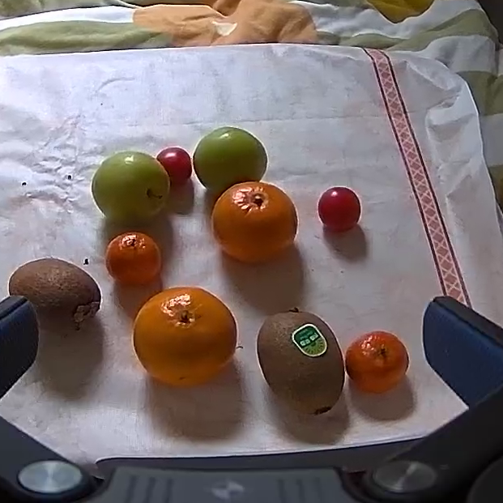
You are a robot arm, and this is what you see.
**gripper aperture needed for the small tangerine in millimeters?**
41 mm

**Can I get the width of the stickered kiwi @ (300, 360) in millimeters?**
49 mm

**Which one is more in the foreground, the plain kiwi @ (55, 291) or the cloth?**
The plain kiwi

